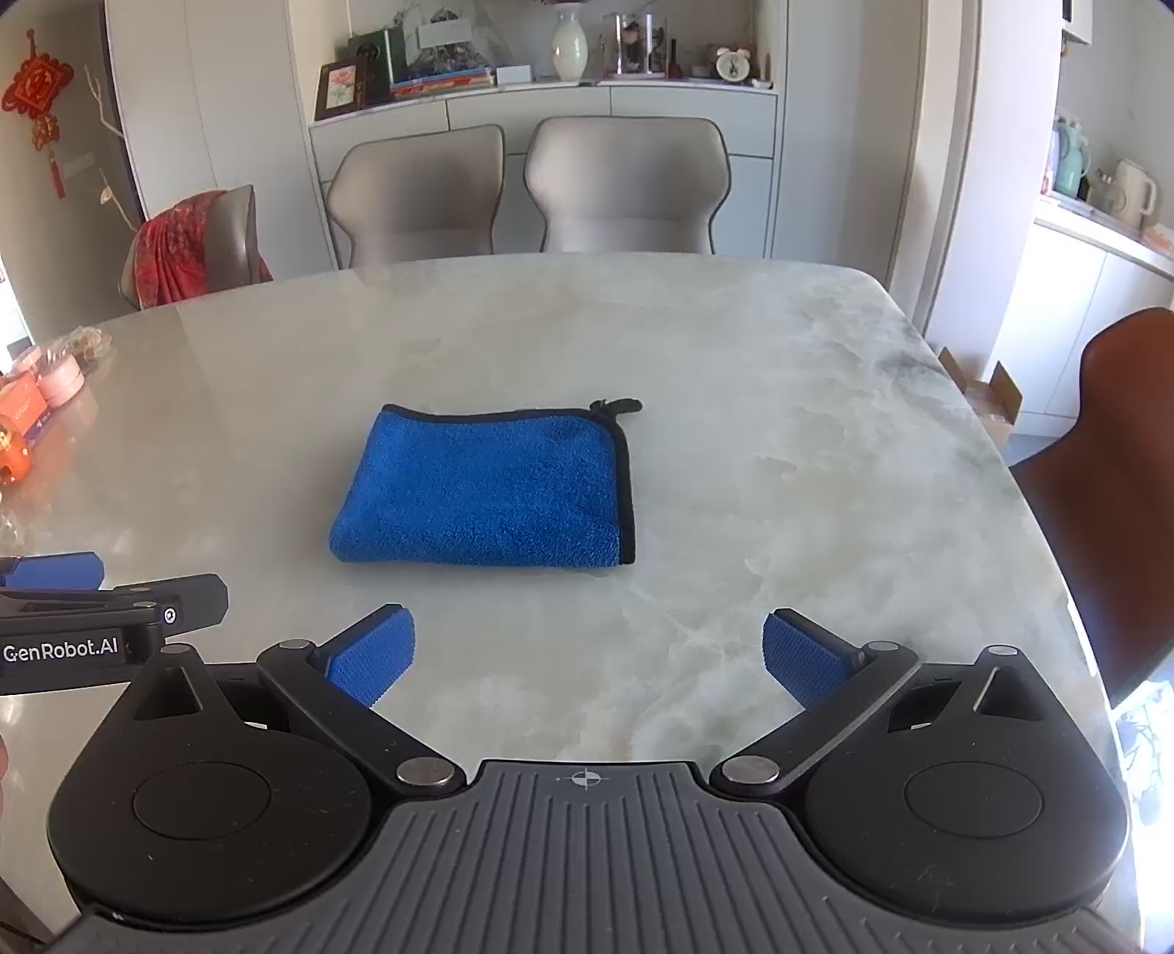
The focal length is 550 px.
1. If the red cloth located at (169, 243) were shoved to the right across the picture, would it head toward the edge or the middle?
The middle.
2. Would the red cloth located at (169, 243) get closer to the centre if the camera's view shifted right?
No.
